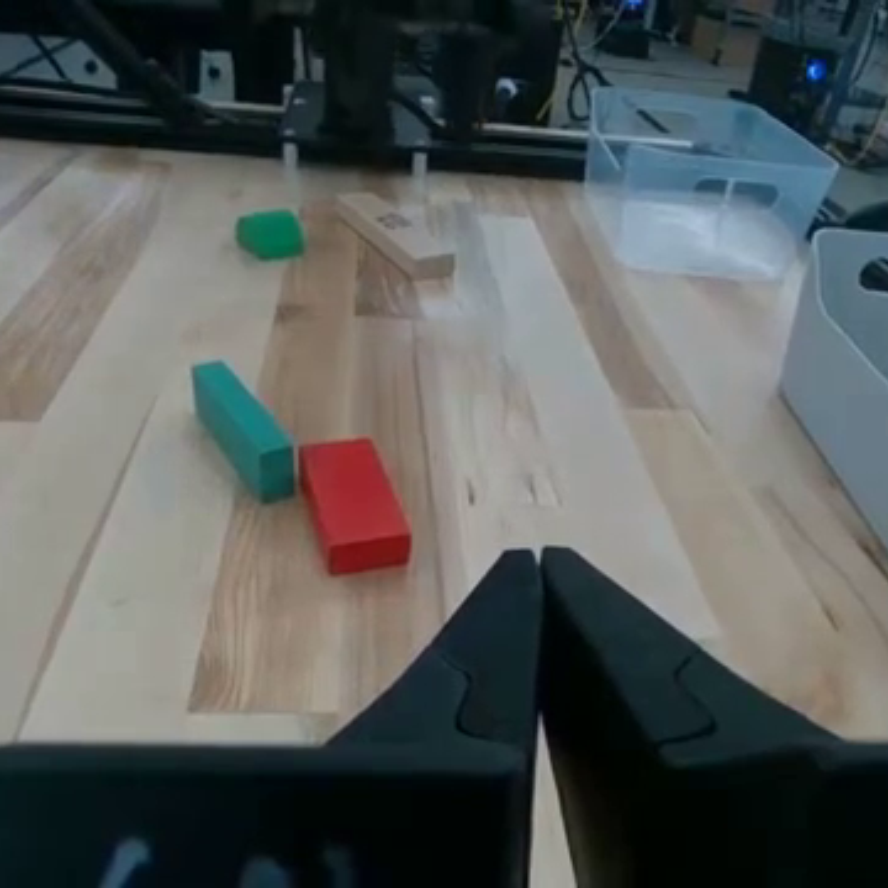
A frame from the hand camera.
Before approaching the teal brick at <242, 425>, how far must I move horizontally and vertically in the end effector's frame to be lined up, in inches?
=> Move 3.8 inches left and 1.8 inches down.
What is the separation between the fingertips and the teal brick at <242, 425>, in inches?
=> 8.9 inches, roughly.
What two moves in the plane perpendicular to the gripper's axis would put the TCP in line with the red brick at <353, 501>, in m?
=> Shift 0.051 meters left and 0.068 meters down.
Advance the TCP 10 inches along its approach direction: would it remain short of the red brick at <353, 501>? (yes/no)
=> No.
